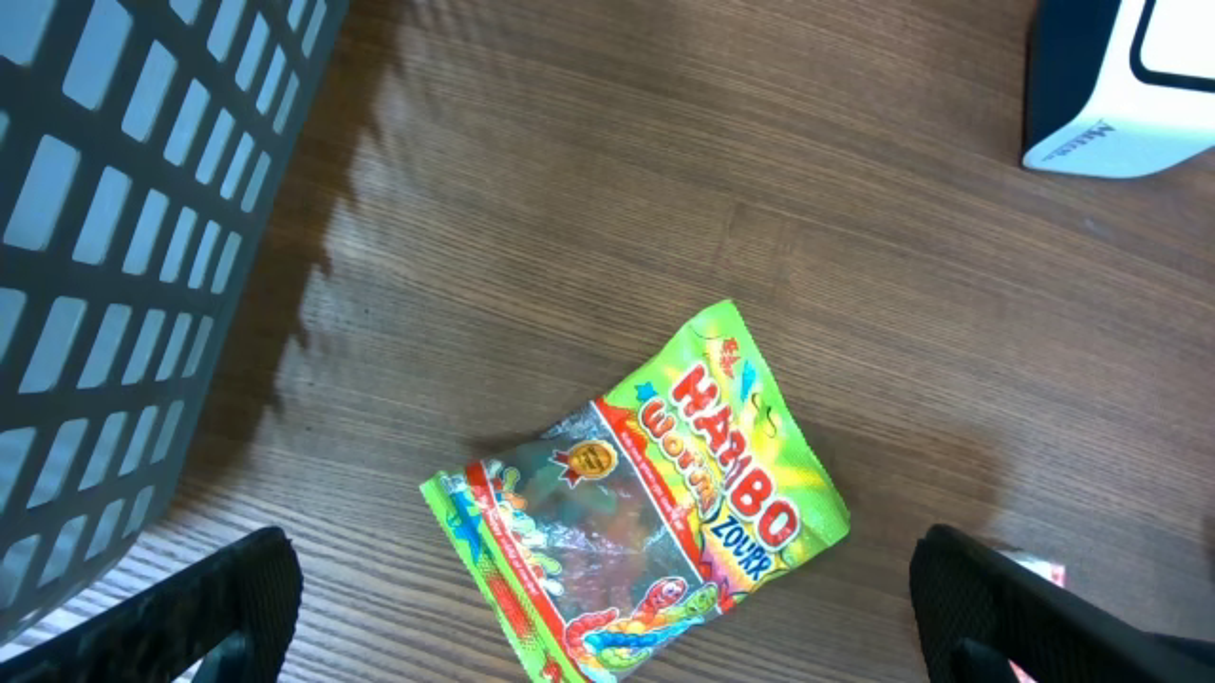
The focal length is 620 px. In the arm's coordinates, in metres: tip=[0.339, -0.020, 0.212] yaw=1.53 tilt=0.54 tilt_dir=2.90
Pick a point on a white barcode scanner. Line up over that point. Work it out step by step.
White barcode scanner: at (1121, 78)
Going straight down, the gripper lands at: (555, 444)
Error right in the picture ≈ 0.271 m
Error up in the picture ≈ 0.181 m
Picture right, in the arm's axes = (cos(yaw), sin(yaw)) = (cos(1.53), sin(1.53)) = (0.041, 0.999)
Picture up, in the arm's axes = (-sin(yaw), cos(yaw)) = (-0.999, 0.041)
Move = error right × picture right + error up × picture up = 0.271 × (0.041, 0.999) + 0.181 × (-0.999, 0.041) = (-0.170, 0.278) m
New position = tip + move = (0.339, -0.020) + (-0.170, 0.278) = (0.169, 0.258) m
Distance to move = √((-0.170)² + 0.278²) = 0.326 m
Lined up before the move (within 0.02 m)? 0.326 ≥ 0.02, so no
